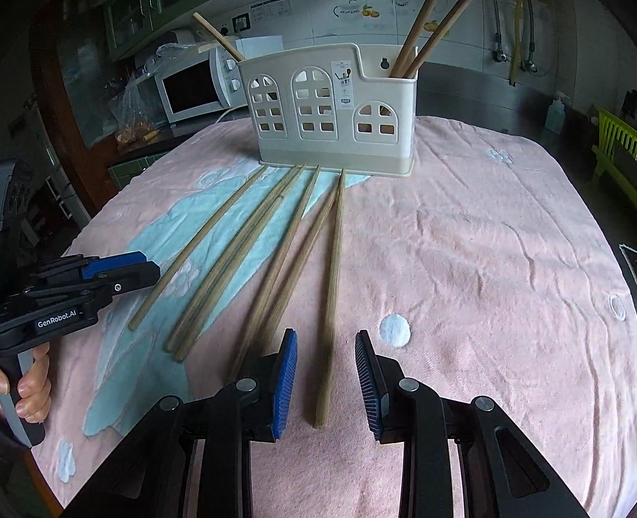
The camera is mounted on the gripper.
<question>If I'm looking through this camera, how far away is the spot at (429, 156) (inches)? Roughly is fine. Tell me briefly.</question>
<answer>The depth of the spot at (429, 156) is 11 inches.</answer>
<question>How much is the distance from the spot at (257, 383) to the spot at (422, 140) (inches)? Roughly is fine. Answer in a sentence.</question>
<answer>As the crow flies, the spot at (257, 383) to the spot at (422, 140) is 15 inches.</answer>
<question>Is it the spot at (422, 140) or the spot at (138, 232) that's closer to the camera? Answer in a sentence.</question>
<answer>Out of the spot at (422, 140) and the spot at (138, 232), closest to the camera is the spot at (138, 232).</answer>
<question>How far is the spot at (138, 232) away from the spot at (429, 156) (inches)? Roughly is fine. Answer in a sentence.</question>
<answer>The real-world distance between the spot at (138, 232) and the spot at (429, 156) is approximately 15 inches.</answer>
<question>Which one is farther, camera-wise: the spot at (501, 239) or the spot at (138, 353)? Answer in a sentence.</question>
<answer>As for the spot at (501, 239) and the spot at (138, 353), the farther away is the spot at (501, 239).</answer>
<question>I'm trying to figure out if the spot at (316, 78) or the spot at (257, 383) is closer to the camera. Which? Answer in a sentence.</question>
<answer>Between the spot at (316, 78) and the spot at (257, 383), the lens is nearest to the spot at (257, 383).</answer>
<question>Between the spot at (138, 353) and the spot at (316, 78), how far is it (inches)? Roughly is fine. Answer in a sentence.</question>
<answer>The straight-line distance between the spot at (316, 78) and the spot at (138, 353) is 11 inches.</answer>
